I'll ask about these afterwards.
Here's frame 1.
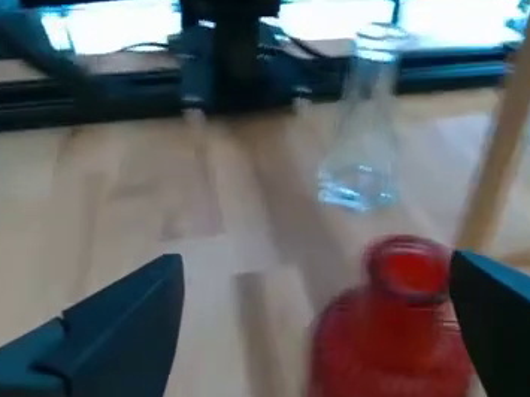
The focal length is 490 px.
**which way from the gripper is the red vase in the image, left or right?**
right

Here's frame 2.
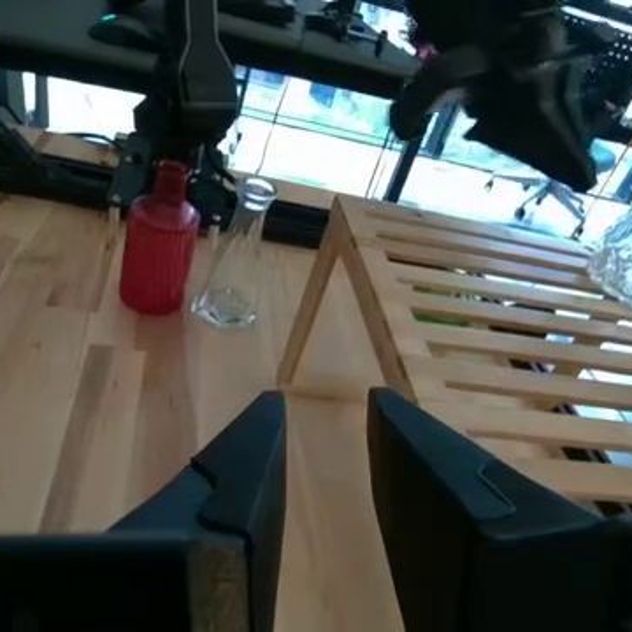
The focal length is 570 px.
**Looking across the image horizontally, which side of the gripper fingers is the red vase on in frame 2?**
left

